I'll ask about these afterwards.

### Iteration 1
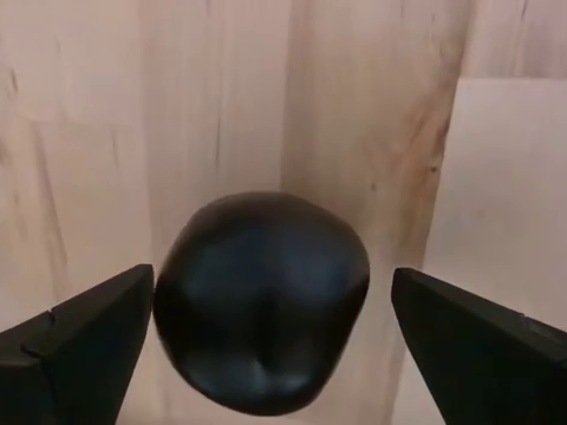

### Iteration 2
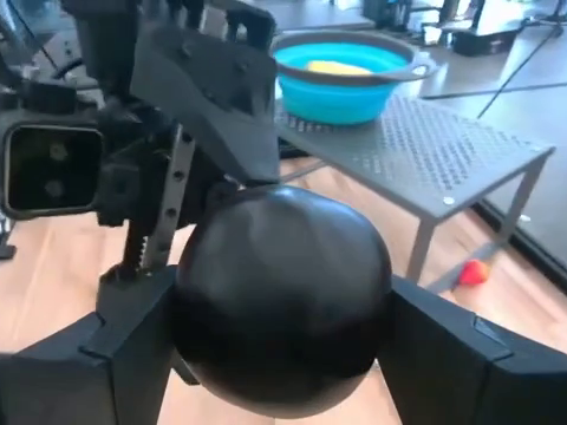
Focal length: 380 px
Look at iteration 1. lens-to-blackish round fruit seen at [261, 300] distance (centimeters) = 9
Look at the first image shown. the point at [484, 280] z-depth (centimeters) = 12
